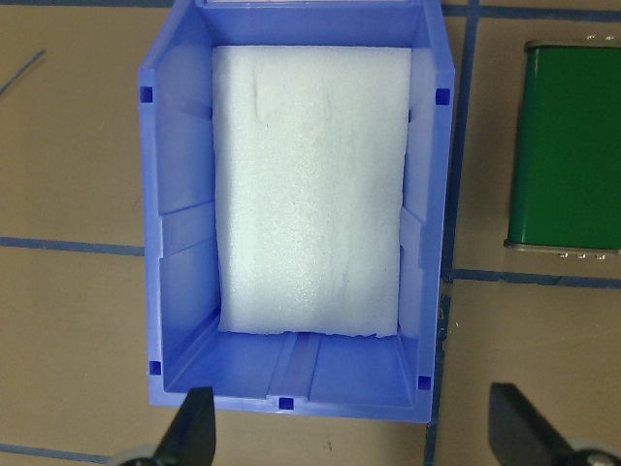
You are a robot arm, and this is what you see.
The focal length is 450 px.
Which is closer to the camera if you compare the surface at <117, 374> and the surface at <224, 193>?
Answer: surface at <224, 193>
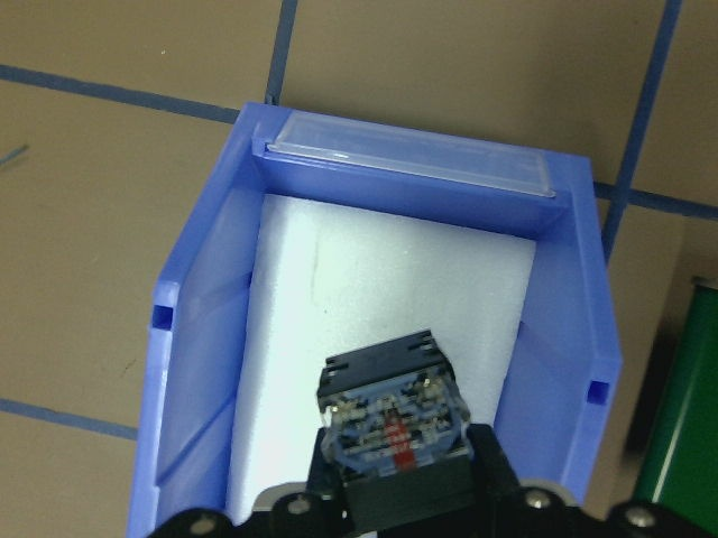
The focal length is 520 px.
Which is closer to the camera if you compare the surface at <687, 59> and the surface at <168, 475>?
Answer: surface at <168, 475>
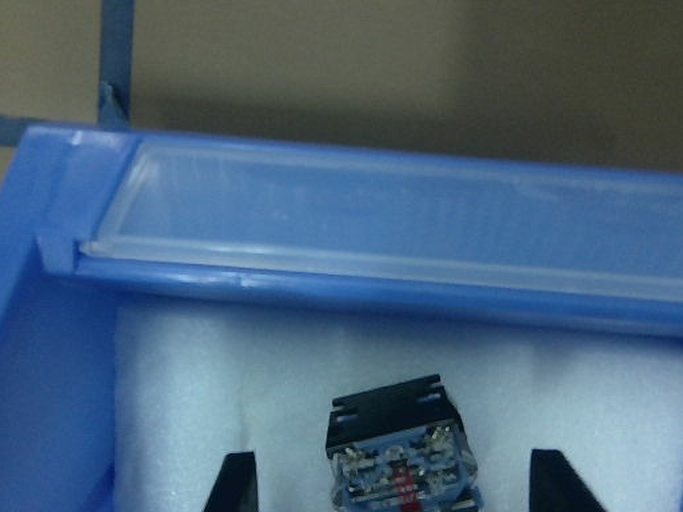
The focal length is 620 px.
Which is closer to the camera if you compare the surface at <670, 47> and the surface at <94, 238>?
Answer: surface at <94, 238>
